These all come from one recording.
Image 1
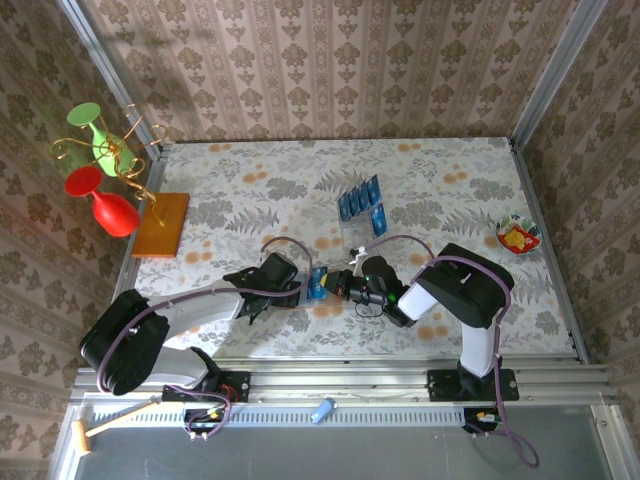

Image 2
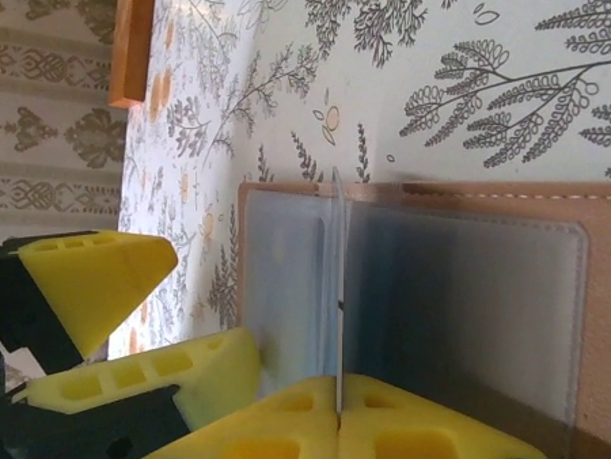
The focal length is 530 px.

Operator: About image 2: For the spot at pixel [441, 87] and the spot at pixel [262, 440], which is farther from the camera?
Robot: spot at pixel [441, 87]
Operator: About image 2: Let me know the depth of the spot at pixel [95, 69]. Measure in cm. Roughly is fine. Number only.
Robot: 60
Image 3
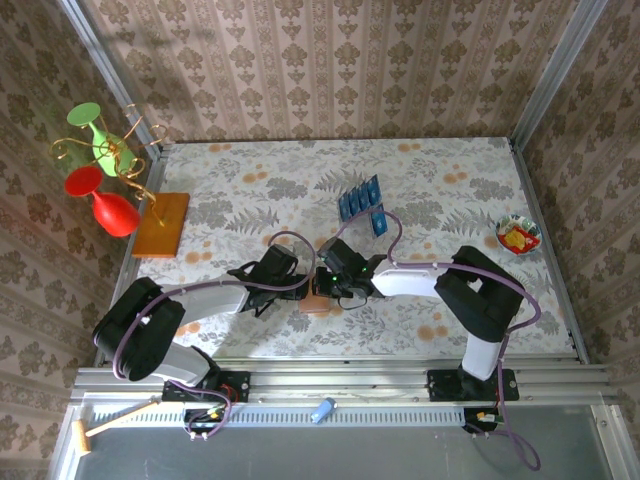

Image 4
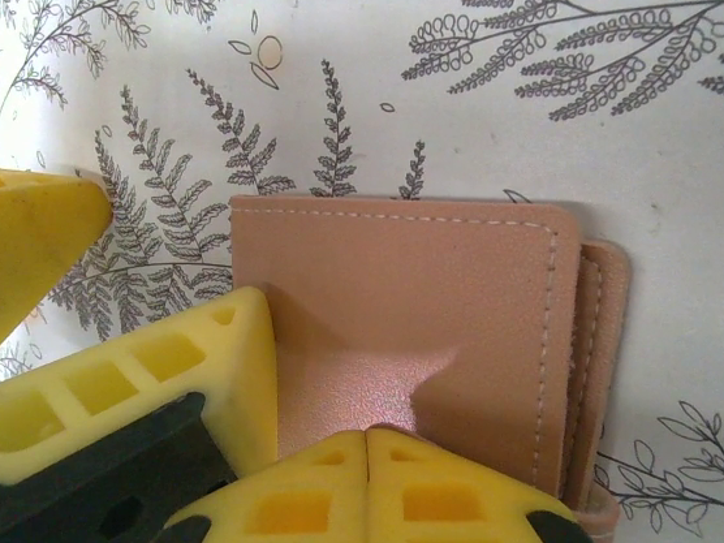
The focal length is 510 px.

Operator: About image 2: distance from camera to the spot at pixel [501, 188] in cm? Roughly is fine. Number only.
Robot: 9
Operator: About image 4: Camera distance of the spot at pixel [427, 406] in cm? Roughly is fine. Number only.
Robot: 10
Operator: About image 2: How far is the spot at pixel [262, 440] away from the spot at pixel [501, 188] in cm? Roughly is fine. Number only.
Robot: 6
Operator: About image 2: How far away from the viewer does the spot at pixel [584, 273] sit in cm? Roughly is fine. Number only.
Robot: 8
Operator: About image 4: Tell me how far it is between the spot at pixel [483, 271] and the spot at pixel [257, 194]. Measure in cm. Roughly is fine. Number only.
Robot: 6
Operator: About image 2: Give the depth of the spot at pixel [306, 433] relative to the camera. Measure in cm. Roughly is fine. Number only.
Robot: 7
